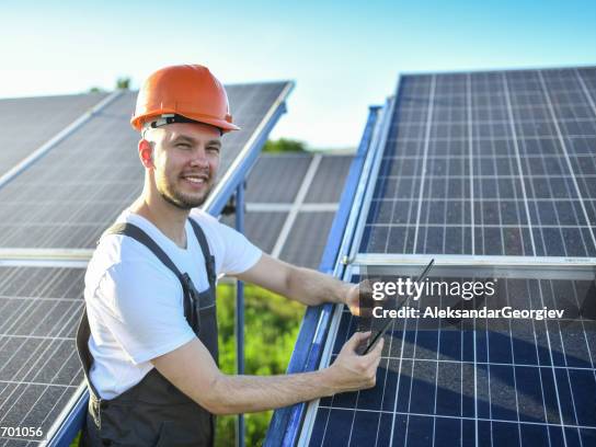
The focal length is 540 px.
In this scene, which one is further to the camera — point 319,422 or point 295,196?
point 295,196

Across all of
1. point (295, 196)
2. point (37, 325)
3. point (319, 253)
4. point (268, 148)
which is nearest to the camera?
point (37, 325)

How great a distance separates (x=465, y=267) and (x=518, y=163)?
1.28m

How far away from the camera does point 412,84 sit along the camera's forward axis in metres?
5.44

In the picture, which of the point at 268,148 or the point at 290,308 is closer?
the point at 290,308

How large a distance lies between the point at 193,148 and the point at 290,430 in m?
1.44

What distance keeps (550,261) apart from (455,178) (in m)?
1.04

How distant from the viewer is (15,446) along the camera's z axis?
2.47 m

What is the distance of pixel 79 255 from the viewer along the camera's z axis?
368 centimetres

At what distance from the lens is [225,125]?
2786mm

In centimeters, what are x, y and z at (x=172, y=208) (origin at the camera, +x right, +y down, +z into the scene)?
(-64, -8, 279)

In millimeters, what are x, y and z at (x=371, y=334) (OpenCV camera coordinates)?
(364, 547, 2667)

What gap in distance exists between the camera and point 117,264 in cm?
236

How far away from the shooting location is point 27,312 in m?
3.24

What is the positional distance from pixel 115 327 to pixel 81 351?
0.43 meters

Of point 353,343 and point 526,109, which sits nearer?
point 353,343

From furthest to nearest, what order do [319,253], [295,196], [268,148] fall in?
[268,148] > [295,196] > [319,253]

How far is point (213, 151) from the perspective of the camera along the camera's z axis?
2862 millimetres

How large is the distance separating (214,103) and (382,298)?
1.35 metres

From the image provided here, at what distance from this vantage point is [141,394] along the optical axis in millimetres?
2541

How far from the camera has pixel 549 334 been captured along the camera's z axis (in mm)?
2562

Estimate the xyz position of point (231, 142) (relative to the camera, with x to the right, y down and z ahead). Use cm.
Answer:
(-57, -70, 470)

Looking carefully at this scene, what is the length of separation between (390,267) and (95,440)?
5.80ft
